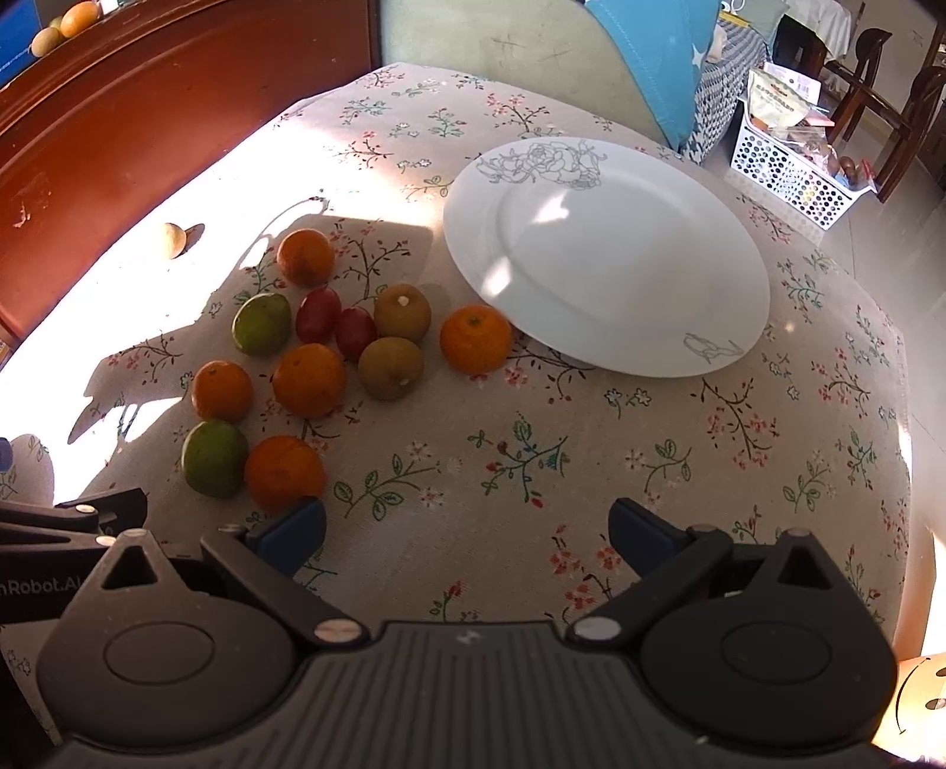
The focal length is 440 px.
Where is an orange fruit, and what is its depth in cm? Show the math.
Location: (474, 335)
Opposite edges: (440, 343), (512, 335)
Apparent size = √((512 - 440)² + (343 - 335)²) = 72 px
Actual size ≈ 3.2 cm
Distance = focal length · actual size / apparent size = 440 · 3.2 / 72 = 19.6 cm
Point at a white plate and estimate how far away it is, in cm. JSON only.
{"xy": [602, 252], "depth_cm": 24.2}
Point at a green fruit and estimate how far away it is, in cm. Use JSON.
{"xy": [214, 452], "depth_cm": 15.7}
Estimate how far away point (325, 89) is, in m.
0.346
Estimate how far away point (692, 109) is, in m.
0.282
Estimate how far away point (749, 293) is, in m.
0.221
